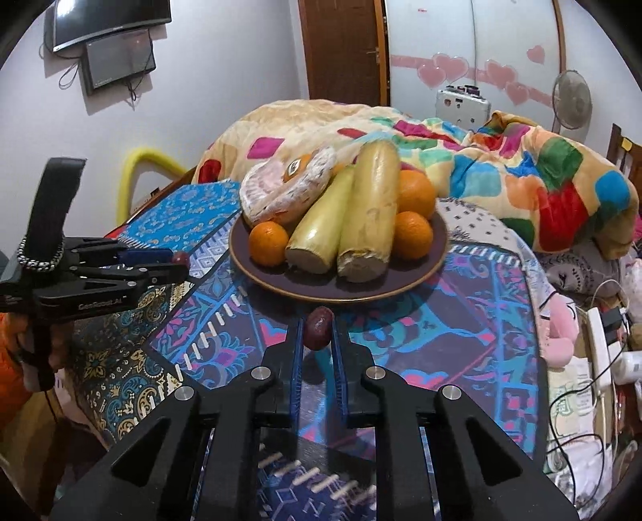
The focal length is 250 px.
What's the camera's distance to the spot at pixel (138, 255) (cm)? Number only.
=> 19
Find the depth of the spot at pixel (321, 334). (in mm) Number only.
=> 117
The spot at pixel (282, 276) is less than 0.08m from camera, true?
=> nope
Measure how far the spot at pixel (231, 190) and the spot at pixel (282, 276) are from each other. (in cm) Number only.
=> 23
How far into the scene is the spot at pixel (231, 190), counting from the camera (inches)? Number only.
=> 14
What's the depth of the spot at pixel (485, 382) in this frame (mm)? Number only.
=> 112
